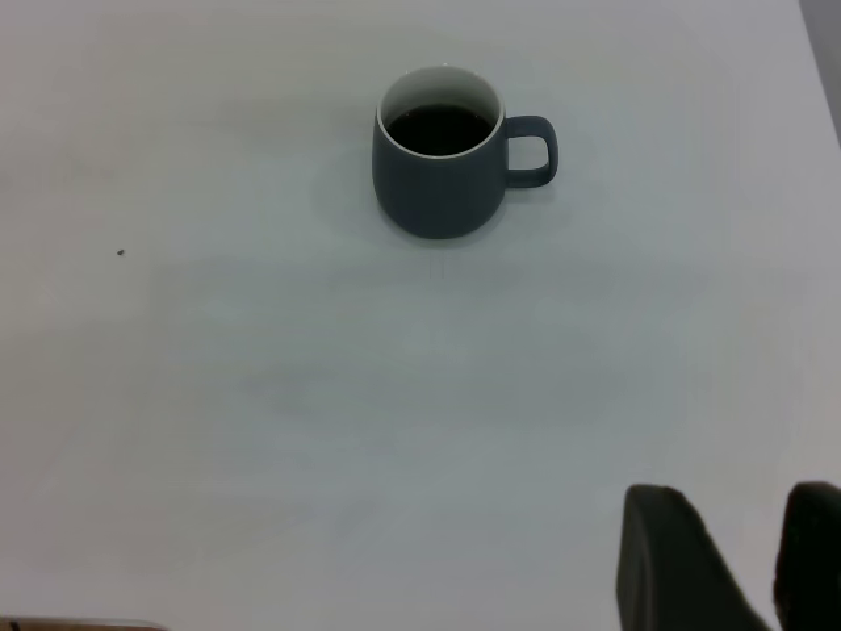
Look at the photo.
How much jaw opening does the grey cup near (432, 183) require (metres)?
0.102 metres
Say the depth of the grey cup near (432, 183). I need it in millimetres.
508 millimetres
